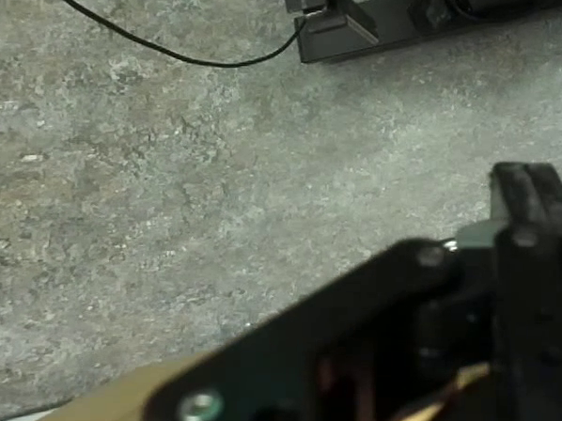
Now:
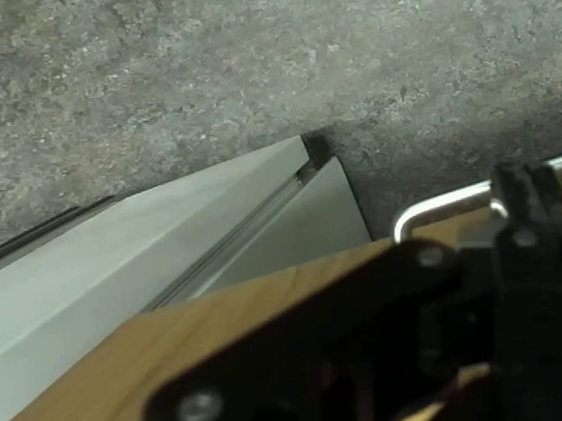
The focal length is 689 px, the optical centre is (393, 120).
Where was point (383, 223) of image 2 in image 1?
out of view
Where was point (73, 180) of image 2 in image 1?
[112, 352]
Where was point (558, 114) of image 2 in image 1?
out of view
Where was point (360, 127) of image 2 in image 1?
hidden
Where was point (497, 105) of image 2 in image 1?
hidden
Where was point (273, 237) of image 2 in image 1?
out of view
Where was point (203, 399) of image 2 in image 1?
on the gripper
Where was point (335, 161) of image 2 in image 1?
hidden
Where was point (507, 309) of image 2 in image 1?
on the gripper
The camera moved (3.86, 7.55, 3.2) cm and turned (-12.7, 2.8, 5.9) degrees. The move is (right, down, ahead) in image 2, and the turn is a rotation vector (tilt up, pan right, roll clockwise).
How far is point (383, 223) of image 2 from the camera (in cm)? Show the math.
Match in image 1: out of view, so can't triangulate
Estimated depth ≈ 105.4 cm
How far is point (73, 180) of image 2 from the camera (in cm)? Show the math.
Match in image 1: (112, 352)
Lens distortion: small
Corrected for the turn = (112, 352) rotated by (12.7, -2.8, -5.9) degrees = (105, 222)
Disparity in y = 222 - 180 = 42 px
Pixels from centre = 222 - 120 = 102 px
Depth = (focal length × move down - pixels from centre × move ahead) / disparity = (689 × 7.55 - 102 × 3.2) / 42 = (5201.95 - 326.4) / 42 = 4875.55 / 42 = 116.1 cm
